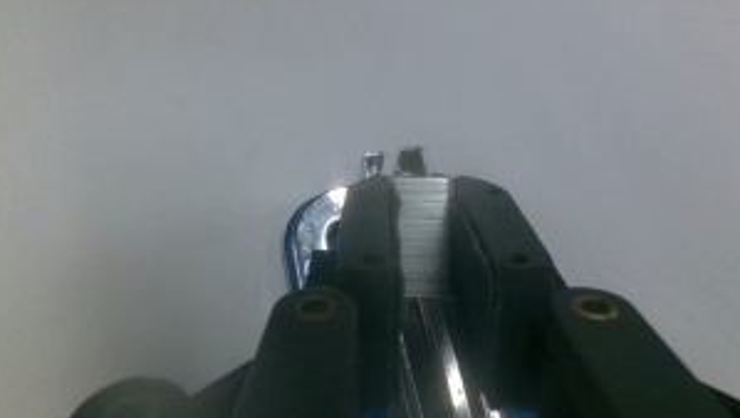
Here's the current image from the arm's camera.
> What's the camera's distance to point (100, 411)? Report lengths in centimetres.
roughly 6 cm
> Looking at this photo, what's the depth of the magazine channel near (444, 377)? Report lengths in centimetres.
roughly 9 cm
> So how far away from us is point (285, 377) in this picture? Report lengths in centimetres.
roughly 6 cm
> Depth reading at point (132, 53)? Report lengths in centimetres.
roughly 18 cm
> How far into the scene is point (634, 369), counting from the camera? Report lengths in centimetres.
roughly 6 cm
